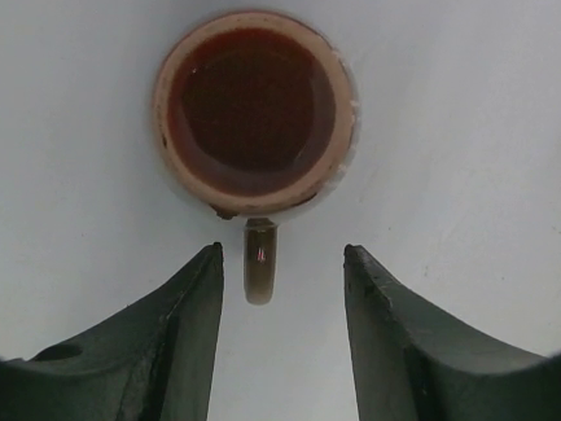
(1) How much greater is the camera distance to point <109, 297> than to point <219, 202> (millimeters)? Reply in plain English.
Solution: Relative to the camera, point <109, 297> is deeper than point <219, 202> by 81 mm.
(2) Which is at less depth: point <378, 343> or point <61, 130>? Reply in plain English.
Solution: Point <378, 343> and point <61, 130> differ in depth, and the closer of them is point <378, 343>.
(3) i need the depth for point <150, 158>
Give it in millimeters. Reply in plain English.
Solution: Point <150, 158> sits 187 mm from the camera.
